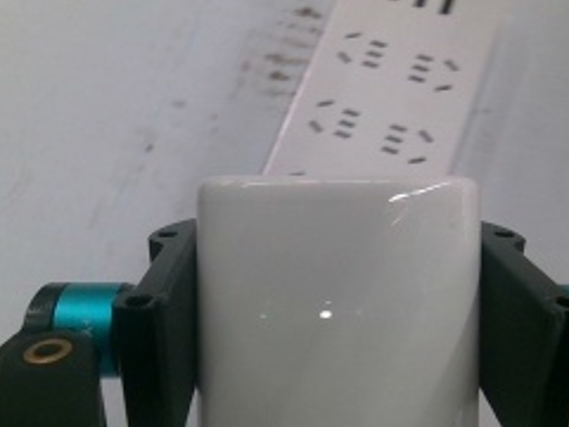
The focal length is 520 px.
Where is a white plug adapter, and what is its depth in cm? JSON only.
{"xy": [340, 326], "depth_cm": 8.8}
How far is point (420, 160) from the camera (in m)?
0.255
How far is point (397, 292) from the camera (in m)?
0.088
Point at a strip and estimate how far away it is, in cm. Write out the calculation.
Location: (399, 77)
Endpoints: (316, 47), (470, 102)
Size in the image = sqrt((470 - 316)^2 + (102 - 47)^2) = 164 px
Physical size ≈ 8.5 cm
Distance = focal length * physical size / size in the image = 520 * 8.5 / 164 = 27.0 cm
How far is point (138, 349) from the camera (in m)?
0.075
